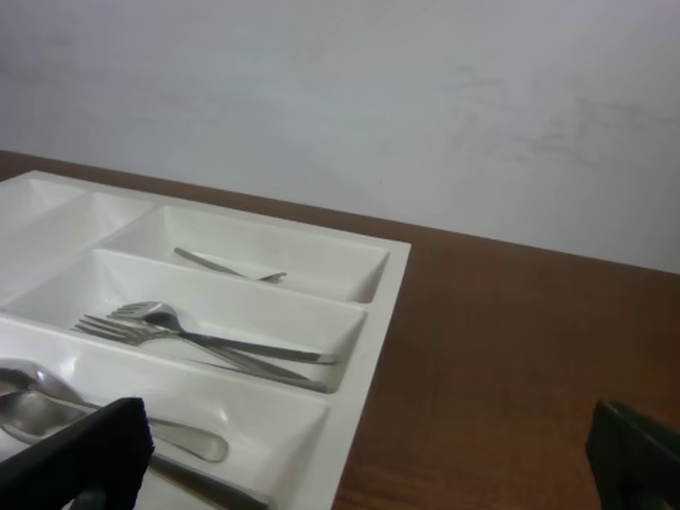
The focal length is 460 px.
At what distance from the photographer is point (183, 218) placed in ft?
1.598

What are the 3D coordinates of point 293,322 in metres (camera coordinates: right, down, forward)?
(-0.037, 0.055, 0.378)

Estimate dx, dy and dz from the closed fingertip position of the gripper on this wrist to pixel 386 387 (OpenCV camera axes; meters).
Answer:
(0.031, 0.067, 0.256)

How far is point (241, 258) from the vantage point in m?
0.487

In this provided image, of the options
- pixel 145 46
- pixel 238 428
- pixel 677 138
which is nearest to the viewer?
pixel 238 428

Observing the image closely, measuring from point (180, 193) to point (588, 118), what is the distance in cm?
53.6

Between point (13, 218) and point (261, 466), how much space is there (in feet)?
1.329

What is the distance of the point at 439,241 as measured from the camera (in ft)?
1.942

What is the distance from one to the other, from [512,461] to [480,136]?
1.282 ft

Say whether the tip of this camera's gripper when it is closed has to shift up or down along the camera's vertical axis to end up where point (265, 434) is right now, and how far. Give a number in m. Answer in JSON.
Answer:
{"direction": "down", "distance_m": 0.077}

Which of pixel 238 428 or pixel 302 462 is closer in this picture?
pixel 302 462

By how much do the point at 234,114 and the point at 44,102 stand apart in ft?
0.970

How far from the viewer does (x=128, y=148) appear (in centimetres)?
68.5

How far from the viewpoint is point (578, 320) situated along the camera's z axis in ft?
1.492

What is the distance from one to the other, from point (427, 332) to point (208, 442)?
21.1 cm

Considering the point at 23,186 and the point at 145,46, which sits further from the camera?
the point at 145,46

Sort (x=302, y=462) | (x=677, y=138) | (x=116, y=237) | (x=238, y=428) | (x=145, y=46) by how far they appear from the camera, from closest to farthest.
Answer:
(x=302, y=462)
(x=238, y=428)
(x=116, y=237)
(x=677, y=138)
(x=145, y=46)

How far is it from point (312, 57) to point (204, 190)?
243 millimetres

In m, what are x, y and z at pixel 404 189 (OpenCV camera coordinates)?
(0.087, -0.088, 0.614)

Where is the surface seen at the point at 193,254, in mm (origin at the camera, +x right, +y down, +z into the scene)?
(-155, -1, 496)

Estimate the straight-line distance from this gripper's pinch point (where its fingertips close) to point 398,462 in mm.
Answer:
221

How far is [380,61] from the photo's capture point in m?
0.552

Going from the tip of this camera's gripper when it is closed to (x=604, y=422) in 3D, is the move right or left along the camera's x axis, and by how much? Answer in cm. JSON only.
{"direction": "right", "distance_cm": 4.6}

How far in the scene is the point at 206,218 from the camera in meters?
0.482

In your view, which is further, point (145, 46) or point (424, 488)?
point (145, 46)

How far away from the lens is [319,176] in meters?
0.635

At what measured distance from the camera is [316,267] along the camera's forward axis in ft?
1.539
